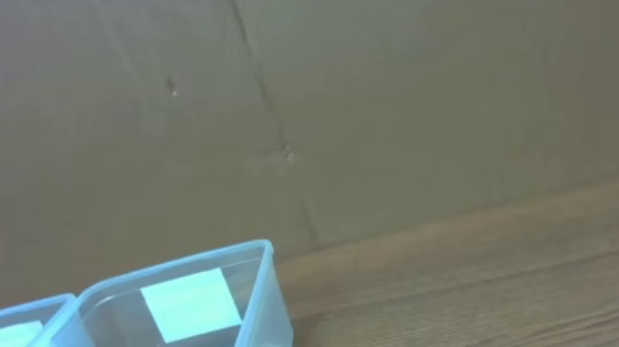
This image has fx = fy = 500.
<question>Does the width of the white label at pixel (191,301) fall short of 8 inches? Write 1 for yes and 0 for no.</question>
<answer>1</answer>
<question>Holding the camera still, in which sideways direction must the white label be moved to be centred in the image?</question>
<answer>right</answer>
